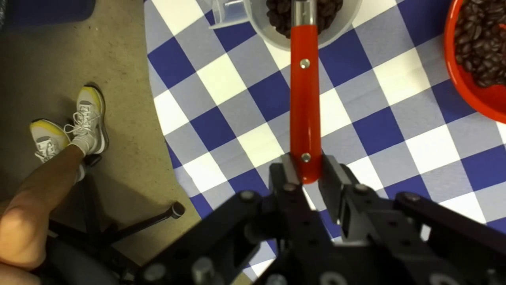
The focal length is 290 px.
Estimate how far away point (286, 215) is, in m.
0.103
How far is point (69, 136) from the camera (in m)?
1.225
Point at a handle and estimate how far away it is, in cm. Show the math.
Position in the image: (304, 91)
Edges: (301, 25), (307, 183)
Apparent size = √((307 - 301)² + (183 - 25)²) = 158 px
True size ≈ 8.9 cm
Distance from the camera = focal length × true size / apparent size = 290 × 8.9 / 158 = 16.3 cm
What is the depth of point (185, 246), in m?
0.091
